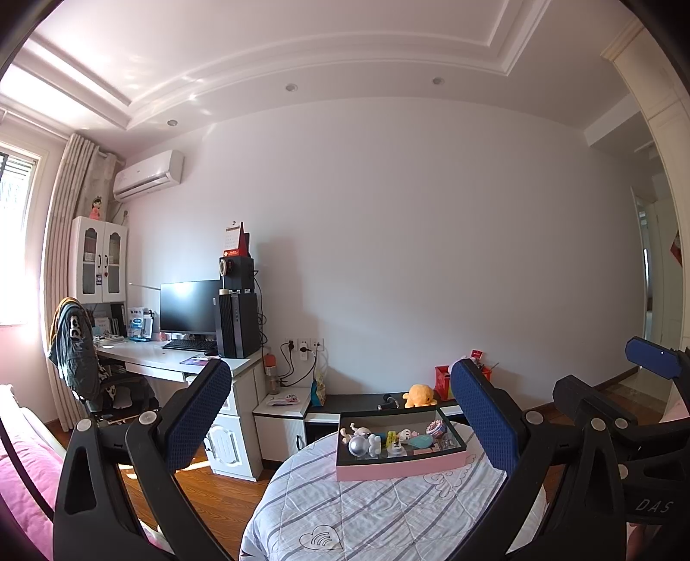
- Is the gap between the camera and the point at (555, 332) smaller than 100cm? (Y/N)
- N
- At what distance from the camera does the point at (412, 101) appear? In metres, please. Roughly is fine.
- It's 1.71m away.
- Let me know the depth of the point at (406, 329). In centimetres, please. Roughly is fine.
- 165cm or so.
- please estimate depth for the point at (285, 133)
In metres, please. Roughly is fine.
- It's about 1.79m away.
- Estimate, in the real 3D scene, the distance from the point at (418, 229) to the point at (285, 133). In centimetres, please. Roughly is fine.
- Approximately 124cm.
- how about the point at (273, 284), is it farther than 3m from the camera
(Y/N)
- N
